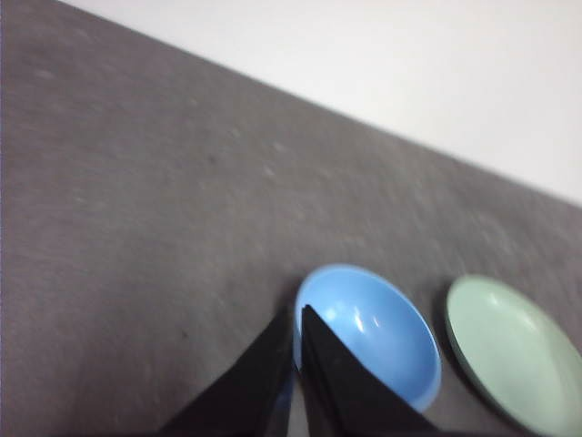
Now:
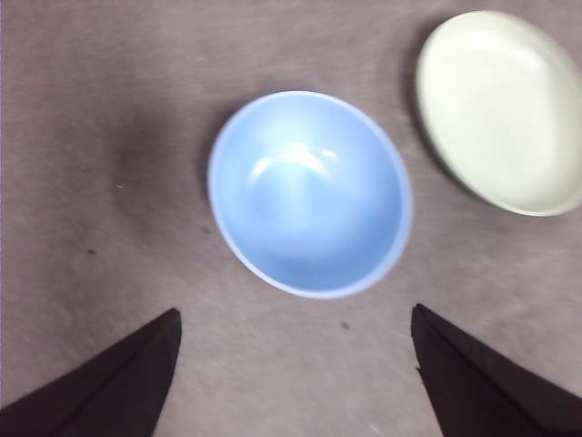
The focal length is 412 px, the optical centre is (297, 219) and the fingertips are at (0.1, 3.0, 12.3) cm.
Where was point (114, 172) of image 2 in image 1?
[222, 294]
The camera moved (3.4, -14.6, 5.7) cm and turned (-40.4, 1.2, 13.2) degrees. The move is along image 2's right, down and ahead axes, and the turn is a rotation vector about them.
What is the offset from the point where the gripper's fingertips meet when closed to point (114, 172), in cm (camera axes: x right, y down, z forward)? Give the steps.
In image 1: (222, 294)
Lens distortion: small
Corrected for the turn = (222, 294) rotated by (40.4, -1.2, -13.2) degrees = (187, 3)
Shift in y = 3 - 172 = -169 px
Pixels from centre = 3 - 219 = -216 px
Depth = (focal length * move down - pixels from centre * move ahead) / shift = (412 * (-14.6) - (-216) * 5.7) / (-169) = (-6015.2 - (-1231.2)) / (-169) = -4784 / (-169) = 28.3 cm
Right of the camera = (x - centre x) * depth / focal length = (114 - 297) * 28.3 / 412 = -12.6 cm
Down from the camera = (y - centre y) * depth / focal length = (172 - 219) * 28.3 / 412 = -3.2 cm
From the fingertips = (right, down, depth) - fingertips = (-12.6, -3.2, 28.3) - (0.1, 3.0, 12.3) = (-12.7, -6.2, 16.0) cm
Would closing now pinch that exact spot? no
